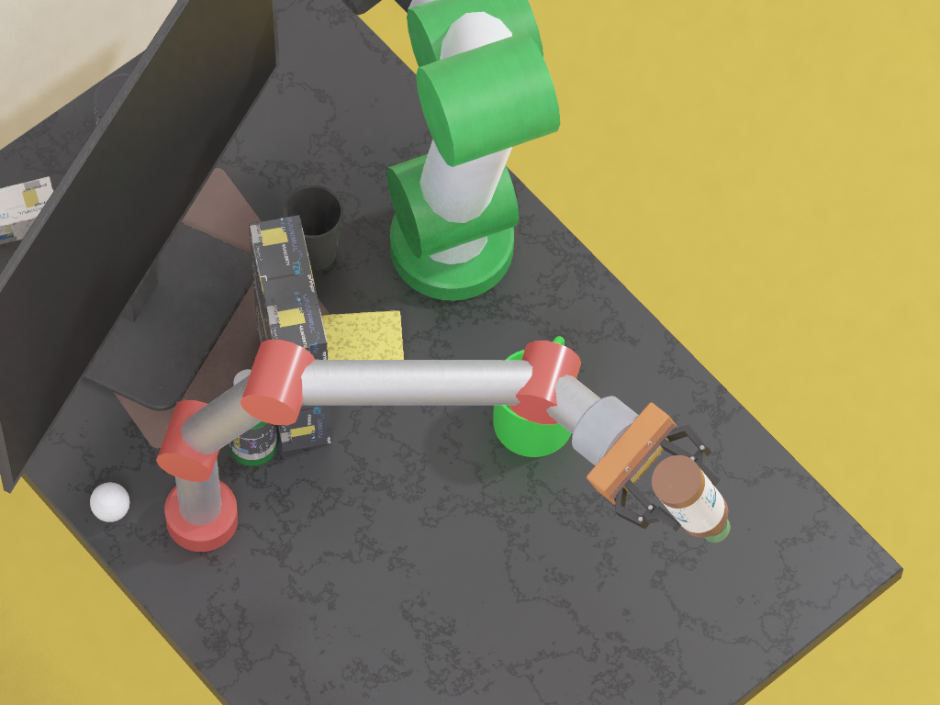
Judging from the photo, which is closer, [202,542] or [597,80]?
[202,542]

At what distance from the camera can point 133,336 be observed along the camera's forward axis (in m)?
4.251

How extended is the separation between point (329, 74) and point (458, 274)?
1.054 ft

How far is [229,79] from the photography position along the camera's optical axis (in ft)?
13.694

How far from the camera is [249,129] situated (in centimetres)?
439.0

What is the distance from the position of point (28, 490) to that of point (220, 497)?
44.17 inches

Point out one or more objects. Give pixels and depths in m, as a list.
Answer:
- box (289, 313): 4.010 m
- bottle (691, 497): 3.713 m

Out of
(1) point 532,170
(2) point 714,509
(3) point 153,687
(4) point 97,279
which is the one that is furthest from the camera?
(1) point 532,170

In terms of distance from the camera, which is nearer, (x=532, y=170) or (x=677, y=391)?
(x=677, y=391)

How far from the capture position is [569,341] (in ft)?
13.999

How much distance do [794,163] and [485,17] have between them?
1.496m

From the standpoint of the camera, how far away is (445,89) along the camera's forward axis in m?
3.826

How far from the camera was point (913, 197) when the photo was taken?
5.415 metres

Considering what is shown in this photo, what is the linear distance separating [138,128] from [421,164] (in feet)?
1.219

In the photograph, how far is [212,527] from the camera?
4.116m

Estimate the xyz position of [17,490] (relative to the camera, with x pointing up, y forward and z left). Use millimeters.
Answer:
(-186, 5185, 610)

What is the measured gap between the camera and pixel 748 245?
537.6 centimetres

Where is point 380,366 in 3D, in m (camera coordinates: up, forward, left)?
(-0.014, 3.825, 0.089)
